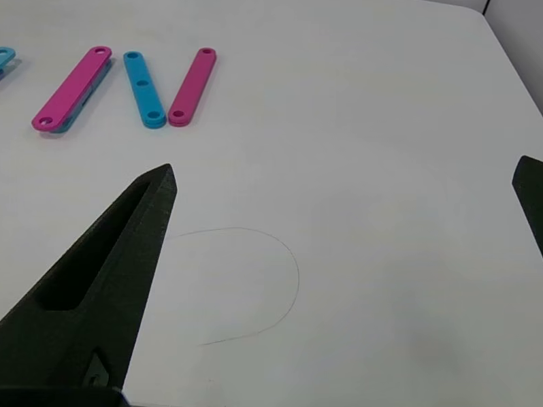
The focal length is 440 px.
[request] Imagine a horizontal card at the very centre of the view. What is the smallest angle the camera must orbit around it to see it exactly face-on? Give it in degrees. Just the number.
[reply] 45
